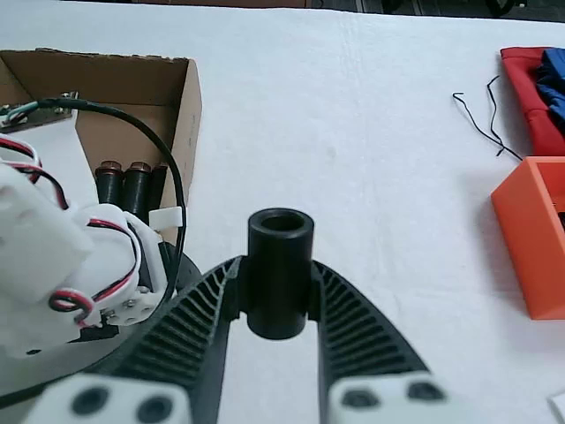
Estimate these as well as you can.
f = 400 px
the upright black sleeve at 280,265/the surface at 3,389 farther from lens: the surface at 3,389
the surface at 483,179 observed depth: 0.338 m
the surface at 190,353 depth from viewpoint: 0.090 m
camera depth of the surface at 239,250: 0.287 m
the surface at 59,24 camera distance: 0.422 m
direct distance the upright black sleeve at 280,265–the surface at 190,353: 0.040 m
